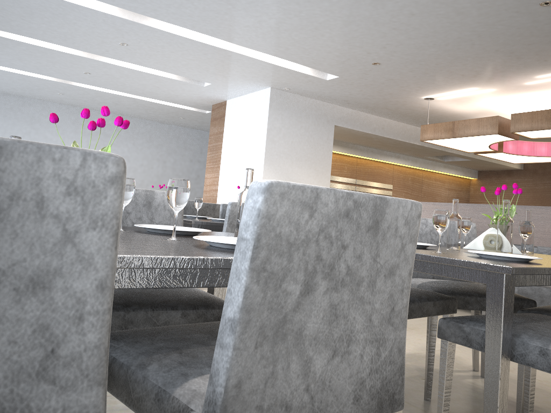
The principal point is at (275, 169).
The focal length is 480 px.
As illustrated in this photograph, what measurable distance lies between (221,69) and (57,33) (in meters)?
1.93

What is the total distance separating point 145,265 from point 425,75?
215 inches

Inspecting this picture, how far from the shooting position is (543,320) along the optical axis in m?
1.45

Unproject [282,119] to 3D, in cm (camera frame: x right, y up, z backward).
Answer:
(10, 72, -689)

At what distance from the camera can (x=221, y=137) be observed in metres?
7.84

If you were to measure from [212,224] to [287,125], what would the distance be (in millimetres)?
4299

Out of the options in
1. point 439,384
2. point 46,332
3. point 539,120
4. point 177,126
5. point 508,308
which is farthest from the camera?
point 177,126

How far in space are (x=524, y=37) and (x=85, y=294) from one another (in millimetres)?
4763

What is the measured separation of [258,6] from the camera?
4.15m

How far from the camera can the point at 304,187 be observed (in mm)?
670

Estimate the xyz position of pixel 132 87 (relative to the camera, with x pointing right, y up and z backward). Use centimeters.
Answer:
(-227, 129, -755)

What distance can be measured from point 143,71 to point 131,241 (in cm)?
601

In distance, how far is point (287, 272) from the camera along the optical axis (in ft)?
2.19

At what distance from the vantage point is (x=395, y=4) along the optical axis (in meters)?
3.88

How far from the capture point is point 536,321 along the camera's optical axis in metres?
1.42

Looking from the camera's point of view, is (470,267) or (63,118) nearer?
(470,267)

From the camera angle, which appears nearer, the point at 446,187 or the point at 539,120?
the point at 539,120

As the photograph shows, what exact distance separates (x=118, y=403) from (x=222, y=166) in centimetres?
606

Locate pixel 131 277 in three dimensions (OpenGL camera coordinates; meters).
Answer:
(-0.23, -0.17, -0.75)

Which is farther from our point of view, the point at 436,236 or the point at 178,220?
the point at 436,236

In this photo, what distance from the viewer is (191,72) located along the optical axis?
641cm

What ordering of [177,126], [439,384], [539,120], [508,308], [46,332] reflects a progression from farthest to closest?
[177,126], [539,120], [439,384], [508,308], [46,332]

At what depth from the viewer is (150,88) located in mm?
7521
